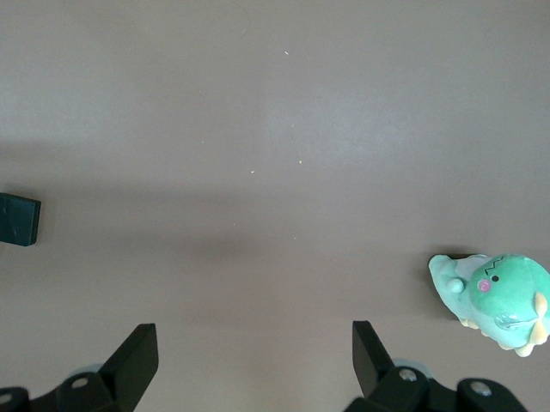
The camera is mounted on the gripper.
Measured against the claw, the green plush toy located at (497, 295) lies right.
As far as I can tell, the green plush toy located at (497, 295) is 43.1 centimetres from the camera.
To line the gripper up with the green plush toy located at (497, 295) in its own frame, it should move 30.1 centimetres right and 8.6 centimetres down.
